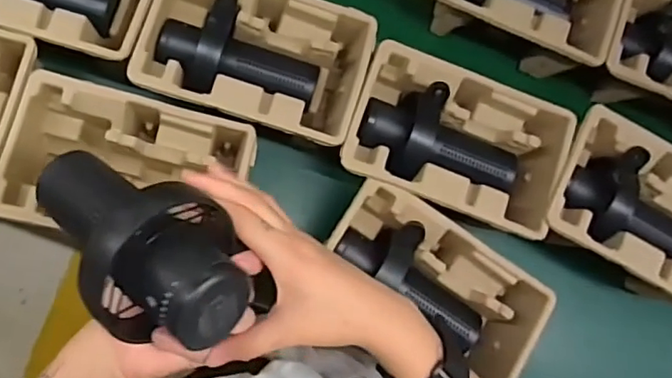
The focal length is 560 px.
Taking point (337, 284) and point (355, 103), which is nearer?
point (337, 284)

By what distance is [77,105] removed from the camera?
521 mm

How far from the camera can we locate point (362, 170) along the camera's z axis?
57.7 cm

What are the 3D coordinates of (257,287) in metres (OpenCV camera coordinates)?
(-0.056, 0.066, 0.387)

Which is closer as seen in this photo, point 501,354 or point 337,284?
point 337,284

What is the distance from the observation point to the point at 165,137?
56.8 centimetres

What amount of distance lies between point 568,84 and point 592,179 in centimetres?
15.4

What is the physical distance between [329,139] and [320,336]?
23.9 centimetres

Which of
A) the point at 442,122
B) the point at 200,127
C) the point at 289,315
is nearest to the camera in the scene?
the point at 289,315

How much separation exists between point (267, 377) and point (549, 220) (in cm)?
35.4

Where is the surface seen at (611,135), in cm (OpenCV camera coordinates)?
(28.6, -5.8, 63.5)

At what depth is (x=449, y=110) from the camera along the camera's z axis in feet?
1.98

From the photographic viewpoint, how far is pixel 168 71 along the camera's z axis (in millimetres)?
540

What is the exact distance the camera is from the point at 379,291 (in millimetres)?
414

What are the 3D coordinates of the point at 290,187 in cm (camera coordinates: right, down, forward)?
(-5.8, -0.3, 67.9)

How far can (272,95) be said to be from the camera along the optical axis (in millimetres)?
559

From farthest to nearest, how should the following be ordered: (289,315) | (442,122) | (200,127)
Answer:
(442,122) > (200,127) > (289,315)

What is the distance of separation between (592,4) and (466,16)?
0.478 feet

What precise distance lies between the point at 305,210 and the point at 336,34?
0.683ft

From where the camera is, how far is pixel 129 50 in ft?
1.75

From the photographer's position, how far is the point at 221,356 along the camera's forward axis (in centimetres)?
37.5

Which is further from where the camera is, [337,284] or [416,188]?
[416,188]

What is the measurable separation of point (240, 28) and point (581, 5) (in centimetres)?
40.7
